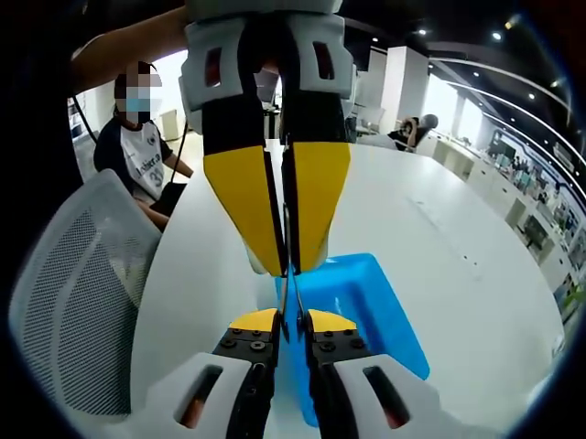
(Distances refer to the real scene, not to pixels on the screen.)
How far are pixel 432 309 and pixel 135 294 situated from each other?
17.52 inches

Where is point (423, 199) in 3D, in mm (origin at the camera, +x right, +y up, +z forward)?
(366, 68, 463)

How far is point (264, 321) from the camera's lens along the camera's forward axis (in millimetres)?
87

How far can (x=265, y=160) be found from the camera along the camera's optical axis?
0.198 ft

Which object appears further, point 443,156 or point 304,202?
point 443,156

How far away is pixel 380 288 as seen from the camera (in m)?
0.20

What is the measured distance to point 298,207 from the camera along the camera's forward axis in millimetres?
65

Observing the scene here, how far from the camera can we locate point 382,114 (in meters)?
2.95

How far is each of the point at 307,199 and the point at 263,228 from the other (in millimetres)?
17

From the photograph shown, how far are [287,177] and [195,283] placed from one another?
229mm

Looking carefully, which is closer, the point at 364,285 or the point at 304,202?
the point at 304,202

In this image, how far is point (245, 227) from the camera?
6.3cm

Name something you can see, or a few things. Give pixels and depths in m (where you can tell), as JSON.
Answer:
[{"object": "mesh chair", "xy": [81, 301]}, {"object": "container", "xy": [366, 301], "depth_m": 0.219}]

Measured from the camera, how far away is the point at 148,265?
0.25m

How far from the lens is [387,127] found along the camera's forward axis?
320.1 centimetres

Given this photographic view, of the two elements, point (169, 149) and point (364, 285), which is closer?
point (364, 285)

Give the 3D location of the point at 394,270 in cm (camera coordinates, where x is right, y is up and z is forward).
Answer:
(15.7, -7.4, 27.2)

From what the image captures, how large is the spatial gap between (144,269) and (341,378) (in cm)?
32.5
